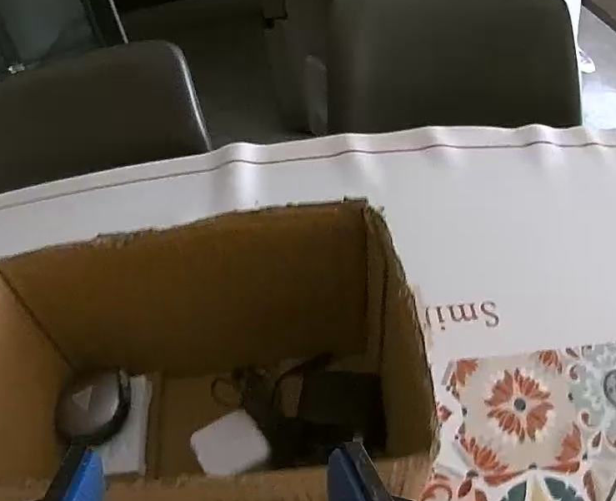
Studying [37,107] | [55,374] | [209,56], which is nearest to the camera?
[55,374]

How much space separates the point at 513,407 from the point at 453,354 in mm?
63

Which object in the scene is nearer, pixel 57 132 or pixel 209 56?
pixel 57 132

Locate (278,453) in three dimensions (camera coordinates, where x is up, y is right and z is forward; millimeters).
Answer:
(-126, -16, 303)

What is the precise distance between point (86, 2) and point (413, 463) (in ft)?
4.865

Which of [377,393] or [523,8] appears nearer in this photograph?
[377,393]

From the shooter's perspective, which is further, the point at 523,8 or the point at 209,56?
the point at 209,56

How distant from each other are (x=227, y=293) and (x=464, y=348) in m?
0.190

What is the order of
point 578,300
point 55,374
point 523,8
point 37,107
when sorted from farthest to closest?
point 523,8 → point 37,107 → point 578,300 → point 55,374

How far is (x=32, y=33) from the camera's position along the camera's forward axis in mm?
1302

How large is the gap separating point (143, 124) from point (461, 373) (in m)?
0.463

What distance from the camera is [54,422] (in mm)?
308

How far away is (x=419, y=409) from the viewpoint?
0.208 m

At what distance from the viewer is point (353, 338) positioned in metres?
0.354

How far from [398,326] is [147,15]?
3.307 m

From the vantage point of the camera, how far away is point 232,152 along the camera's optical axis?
0.569m

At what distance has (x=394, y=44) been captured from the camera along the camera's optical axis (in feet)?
2.255

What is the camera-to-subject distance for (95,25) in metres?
1.303

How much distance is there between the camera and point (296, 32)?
60.13 inches

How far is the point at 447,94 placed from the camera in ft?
2.323

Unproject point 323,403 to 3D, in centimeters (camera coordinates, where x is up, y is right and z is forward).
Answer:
(-9.6, 1.1, 31.8)

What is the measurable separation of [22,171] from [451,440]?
24.35 inches

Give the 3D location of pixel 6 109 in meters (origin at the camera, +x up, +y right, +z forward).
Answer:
(0.206, -0.395, 0.593)
